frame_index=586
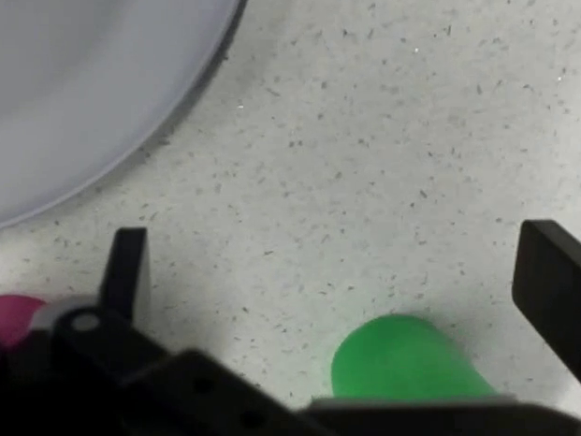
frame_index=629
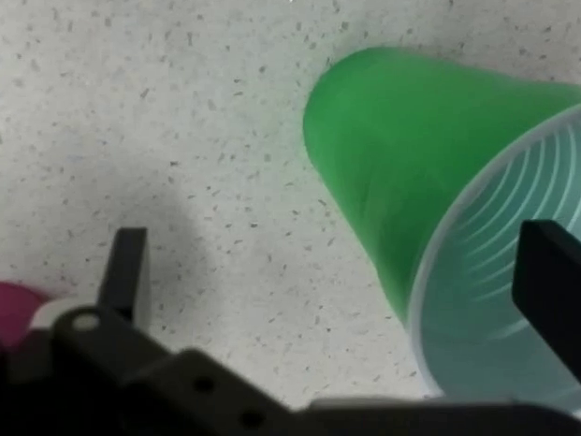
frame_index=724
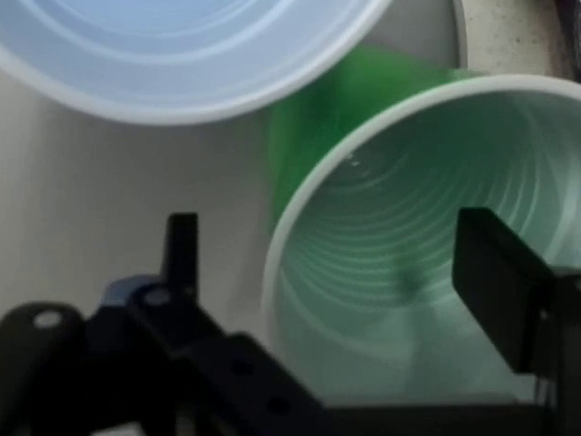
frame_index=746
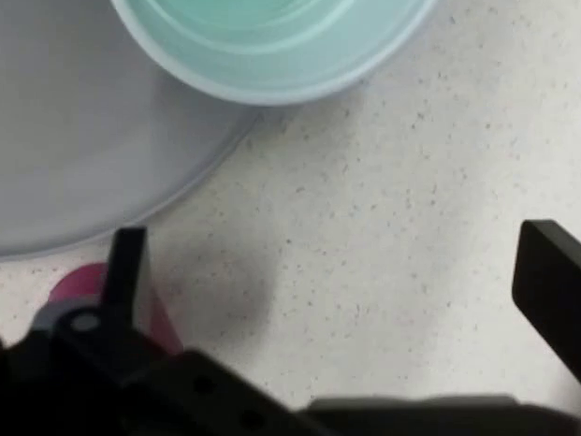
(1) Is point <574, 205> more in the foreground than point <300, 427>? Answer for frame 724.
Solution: no
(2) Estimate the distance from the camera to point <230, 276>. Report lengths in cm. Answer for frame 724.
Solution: 28 centimeters
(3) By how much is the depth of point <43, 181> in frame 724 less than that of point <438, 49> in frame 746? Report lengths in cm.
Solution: 9 centimeters
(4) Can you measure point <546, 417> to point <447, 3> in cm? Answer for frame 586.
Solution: 20 centimeters
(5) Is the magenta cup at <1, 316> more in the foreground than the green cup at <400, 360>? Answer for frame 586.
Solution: yes
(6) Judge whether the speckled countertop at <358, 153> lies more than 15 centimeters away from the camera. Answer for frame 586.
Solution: yes
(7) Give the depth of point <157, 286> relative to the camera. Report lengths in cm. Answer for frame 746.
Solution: 34 centimeters
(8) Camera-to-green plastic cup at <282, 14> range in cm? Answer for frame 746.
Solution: 22 centimeters
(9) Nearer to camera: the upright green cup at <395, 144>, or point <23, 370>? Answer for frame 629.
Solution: point <23, 370>
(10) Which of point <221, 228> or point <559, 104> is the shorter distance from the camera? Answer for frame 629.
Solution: point <559, 104>
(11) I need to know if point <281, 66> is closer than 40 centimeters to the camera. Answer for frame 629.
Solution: yes
